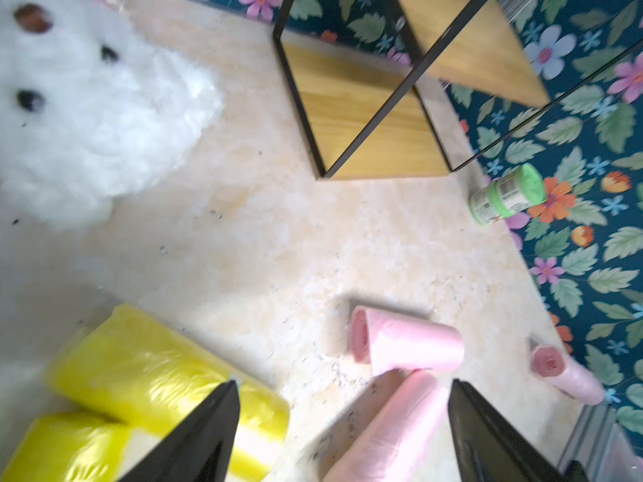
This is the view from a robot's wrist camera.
Which way should the gripper move sideways to line up with the pink roll at (395, 340), left or right?
=> right
which direction does the long yellow roll at (135, 372) need to be dragged to reach the pink roll at (395, 340), right or left?
=> right
Would you say the pink roll at (395, 340) is closer to the viewer than the long yellow roll at (135, 372), or farther from the viewer?
=> farther
